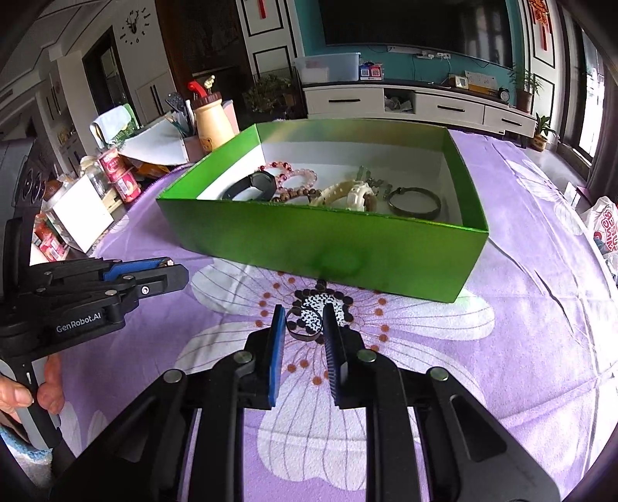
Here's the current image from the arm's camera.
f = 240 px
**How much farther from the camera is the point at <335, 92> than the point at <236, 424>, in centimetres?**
Approx. 142.3 centimetres.

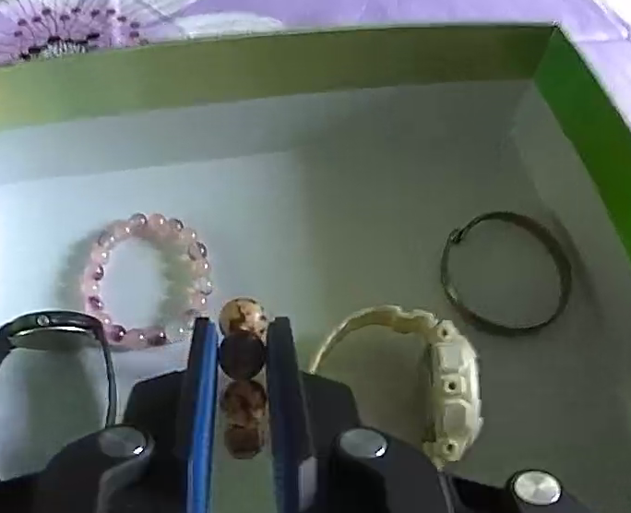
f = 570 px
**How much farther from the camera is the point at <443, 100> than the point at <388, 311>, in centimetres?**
Approx. 5.6 centimetres.

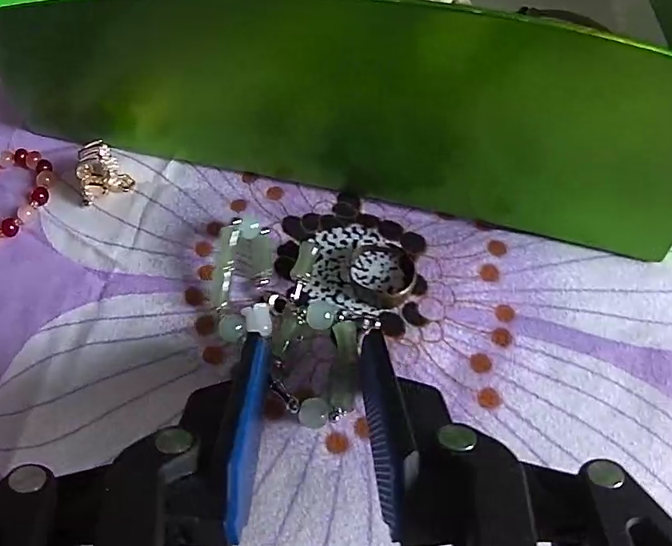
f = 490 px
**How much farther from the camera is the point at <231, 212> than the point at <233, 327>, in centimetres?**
Approx. 2.6 centimetres.

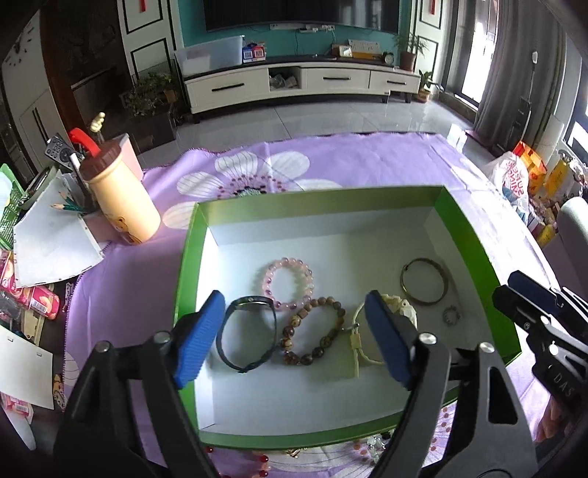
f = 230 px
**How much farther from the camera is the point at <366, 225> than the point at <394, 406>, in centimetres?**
Approx. 11.2 centimetres.

